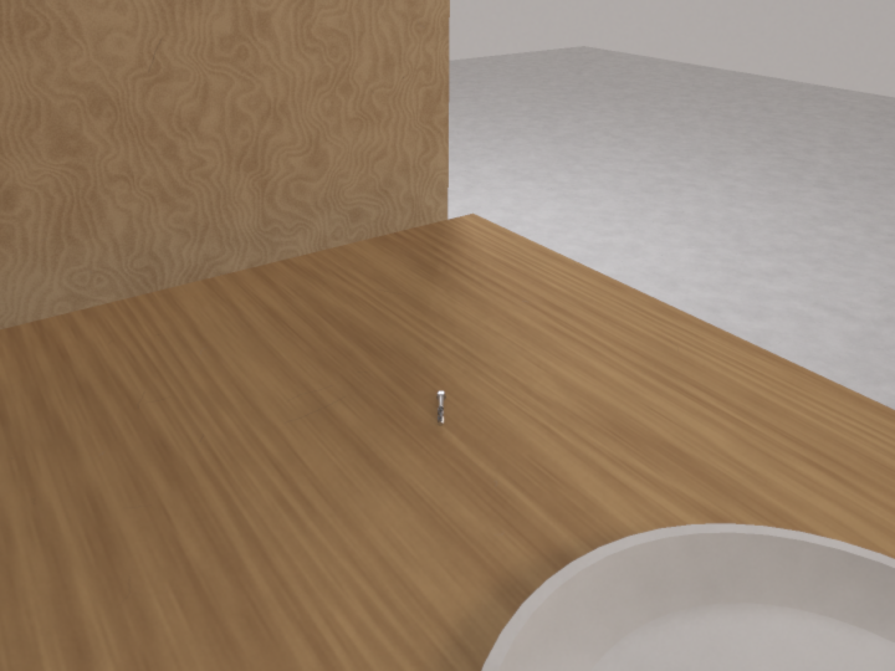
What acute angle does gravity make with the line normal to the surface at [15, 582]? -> 0°.
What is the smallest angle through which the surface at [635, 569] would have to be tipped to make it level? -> 30°.
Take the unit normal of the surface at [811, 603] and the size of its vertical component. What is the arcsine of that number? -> 69°.
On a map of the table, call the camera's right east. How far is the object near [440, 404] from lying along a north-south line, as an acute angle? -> 0°.
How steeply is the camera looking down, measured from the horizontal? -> 30°.
